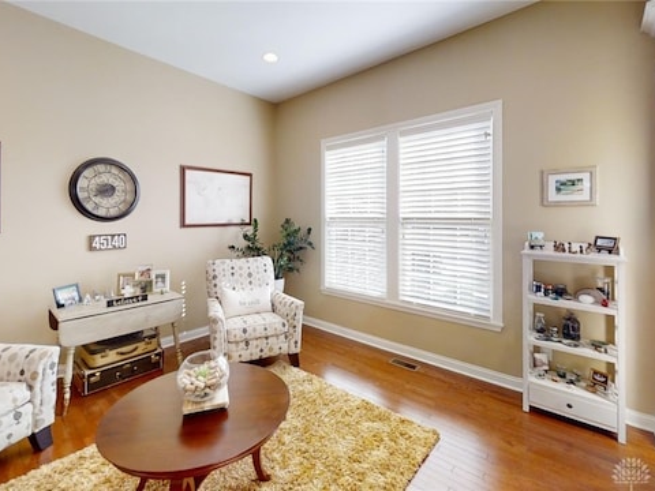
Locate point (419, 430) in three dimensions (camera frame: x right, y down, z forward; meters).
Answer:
(0.57, 1.16, 2.02)

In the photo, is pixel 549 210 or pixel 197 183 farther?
pixel 197 183

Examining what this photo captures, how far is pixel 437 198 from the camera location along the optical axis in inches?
115

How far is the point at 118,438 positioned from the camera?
1.27 metres

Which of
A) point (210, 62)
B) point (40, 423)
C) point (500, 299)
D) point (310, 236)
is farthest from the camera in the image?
point (310, 236)

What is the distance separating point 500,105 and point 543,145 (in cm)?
47

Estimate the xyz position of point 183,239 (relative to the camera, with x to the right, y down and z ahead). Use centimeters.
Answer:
(-161, -7, 346)

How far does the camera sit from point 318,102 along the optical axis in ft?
12.6

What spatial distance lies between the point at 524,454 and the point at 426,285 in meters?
1.45

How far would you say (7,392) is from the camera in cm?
164

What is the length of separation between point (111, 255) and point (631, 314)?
4.10 m

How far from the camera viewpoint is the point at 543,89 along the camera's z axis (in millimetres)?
2401

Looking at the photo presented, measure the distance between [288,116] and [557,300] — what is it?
3.52 metres

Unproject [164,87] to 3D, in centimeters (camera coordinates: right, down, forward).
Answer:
(-170, -163, 321)

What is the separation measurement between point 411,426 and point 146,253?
9.32ft

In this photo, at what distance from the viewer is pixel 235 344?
8.64 ft

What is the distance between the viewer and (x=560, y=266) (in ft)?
7.70

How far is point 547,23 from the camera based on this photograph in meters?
2.37

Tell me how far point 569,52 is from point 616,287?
5.34 ft

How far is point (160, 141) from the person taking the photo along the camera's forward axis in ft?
10.5

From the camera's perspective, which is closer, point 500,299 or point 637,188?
point 637,188

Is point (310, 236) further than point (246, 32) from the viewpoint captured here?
Yes

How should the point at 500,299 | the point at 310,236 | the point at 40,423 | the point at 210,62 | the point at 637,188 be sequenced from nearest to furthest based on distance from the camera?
the point at 40,423 < the point at 637,188 < the point at 500,299 < the point at 210,62 < the point at 310,236
